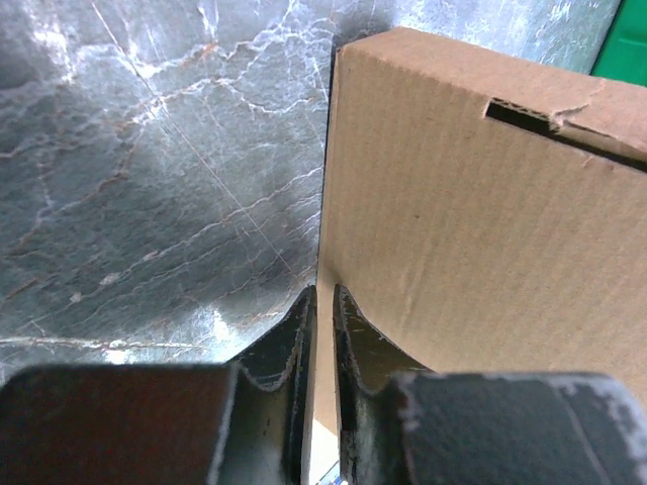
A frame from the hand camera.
(1) In this picture, how far from the camera is the spot at pixel <176, 184>?
[A] 5.4 cm
[B] 13.9 cm
[C] 8.7 cm
[D] 3.4 cm
Solution: C
(2) Need depth of the spot at pixel <81, 227> from the camera.
[A] 3.9 cm
[B] 7.5 cm
Solution: B
(3) How far back from the lens is the spot at pixel <590, 358>?
[A] 9.6 cm
[B] 5.8 cm
Solution: A
(4) Verify: the spot at pixel <452, 425> has smaller depth from the camera than the spot at pixel <602, 269>.
[A] Yes
[B] No
Solution: A
(5) Is the spot at pixel <479, 178> at a shallower depth than the spot at pixel <141, 94>?
[A] No
[B] Yes
Solution: A
